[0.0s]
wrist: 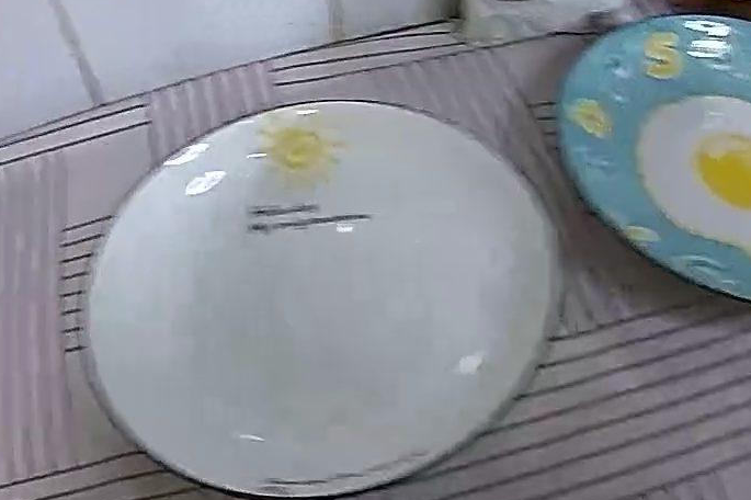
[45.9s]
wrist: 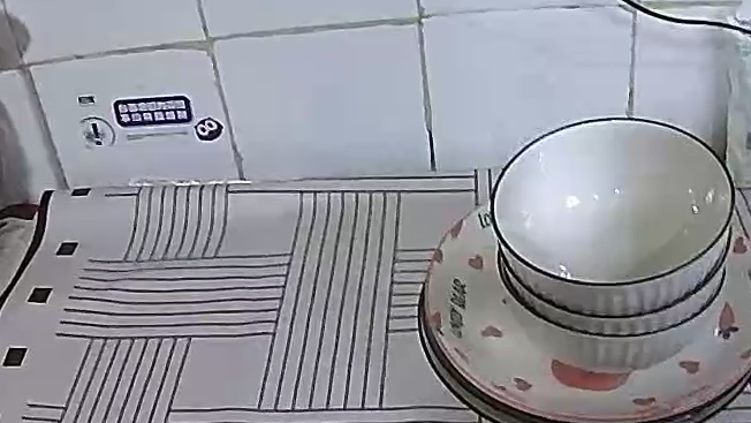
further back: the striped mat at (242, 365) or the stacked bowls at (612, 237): the striped mat
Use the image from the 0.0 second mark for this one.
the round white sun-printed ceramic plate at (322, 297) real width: 18.8 cm
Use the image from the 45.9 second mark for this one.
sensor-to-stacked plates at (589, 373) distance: 44.5 cm
